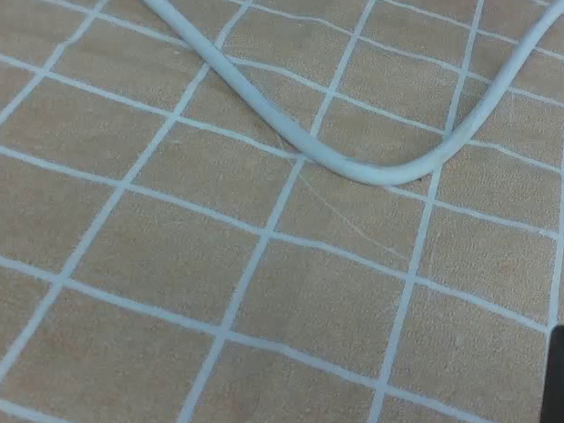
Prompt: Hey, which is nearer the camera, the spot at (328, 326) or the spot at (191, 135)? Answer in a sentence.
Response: Checking the spot at (328, 326) against the spot at (191, 135), the one with less depth is the spot at (328, 326).

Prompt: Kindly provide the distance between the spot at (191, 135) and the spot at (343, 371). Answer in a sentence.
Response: distance from the spot at (191, 135) to the spot at (343, 371) is roughly 95 millimeters

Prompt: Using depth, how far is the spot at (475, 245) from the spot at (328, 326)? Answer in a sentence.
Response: The actual distance between the spot at (475, 245) and the spot at (328, 326) is close to 65 millimeters.

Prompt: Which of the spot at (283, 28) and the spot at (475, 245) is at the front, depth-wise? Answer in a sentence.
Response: Between the spot at (283, 28) and the spot at (475, 245), the one more in the foreground is the spot at (475, 245).

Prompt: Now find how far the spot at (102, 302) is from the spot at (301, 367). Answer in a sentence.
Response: The distance separating the spot at (301, 367) and the spot at (102, 302) is roughly 56 millimeters.

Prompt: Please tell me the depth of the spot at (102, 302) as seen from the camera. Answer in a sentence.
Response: The spot at (102, 302) appears at a camera distance of 225 millimeters.

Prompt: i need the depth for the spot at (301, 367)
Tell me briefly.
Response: The spot at (301, 367) sits 225 millimeters from the camera.

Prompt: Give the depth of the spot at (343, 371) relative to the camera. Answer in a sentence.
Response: The distance from the camera to the spot at (343, 371) is 227 millimeters.

